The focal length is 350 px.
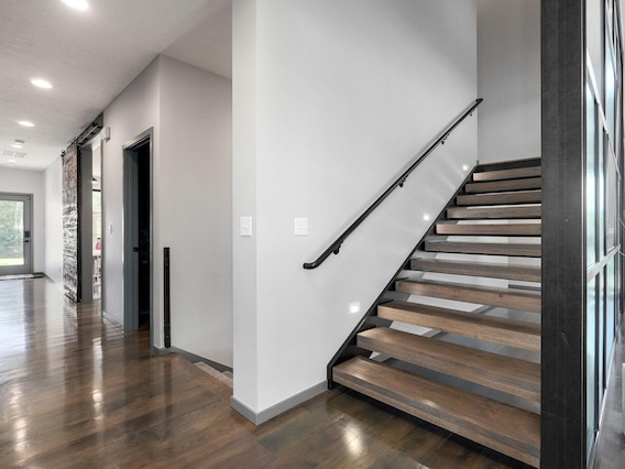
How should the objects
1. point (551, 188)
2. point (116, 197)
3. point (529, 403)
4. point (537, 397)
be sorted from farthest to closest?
point (116, 197)
point (529, 403)
point (537, 397)
point (551, 188)

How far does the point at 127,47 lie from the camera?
3.33 m

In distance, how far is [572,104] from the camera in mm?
1343

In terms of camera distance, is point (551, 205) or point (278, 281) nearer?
point (551, 205)

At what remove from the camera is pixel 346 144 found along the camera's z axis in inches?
107

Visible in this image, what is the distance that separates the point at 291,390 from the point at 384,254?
4.58 ft

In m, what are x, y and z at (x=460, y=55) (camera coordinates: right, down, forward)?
(1.89, -2.28, 4.39)

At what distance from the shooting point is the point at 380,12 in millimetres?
3057

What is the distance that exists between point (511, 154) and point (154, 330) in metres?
5.81

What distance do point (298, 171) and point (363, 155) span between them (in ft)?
2.43

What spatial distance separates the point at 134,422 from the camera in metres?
2.20

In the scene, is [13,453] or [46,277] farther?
[46,277]

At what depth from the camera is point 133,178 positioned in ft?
13.9

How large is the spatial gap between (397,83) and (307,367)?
2.62m

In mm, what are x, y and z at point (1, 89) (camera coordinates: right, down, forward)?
(-3717, -1732, 4304)

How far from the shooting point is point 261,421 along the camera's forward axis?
2158 millimetres

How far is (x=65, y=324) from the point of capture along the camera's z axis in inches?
181

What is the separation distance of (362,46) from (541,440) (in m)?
2.87

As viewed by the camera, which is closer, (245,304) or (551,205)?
(551,205)

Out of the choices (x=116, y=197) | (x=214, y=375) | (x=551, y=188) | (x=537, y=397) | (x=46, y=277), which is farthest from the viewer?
(x=46, y=277)

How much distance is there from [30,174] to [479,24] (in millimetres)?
11473

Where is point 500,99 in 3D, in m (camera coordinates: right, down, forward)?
(3.21, -2.30, 5.86)

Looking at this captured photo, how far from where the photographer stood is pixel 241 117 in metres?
2.29
